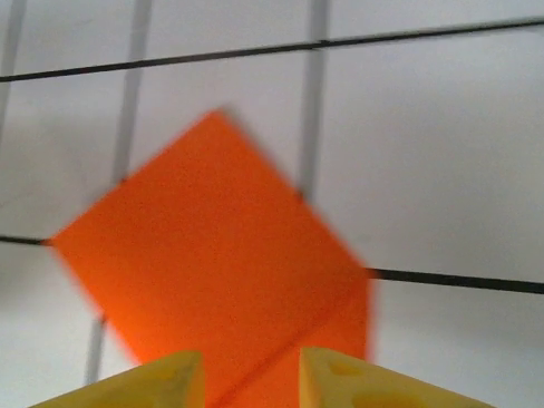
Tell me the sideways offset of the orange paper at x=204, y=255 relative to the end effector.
0.7 inches left

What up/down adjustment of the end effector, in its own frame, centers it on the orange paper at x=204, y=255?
1.5 inches down

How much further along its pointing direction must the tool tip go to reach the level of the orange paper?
About 4.1 inches

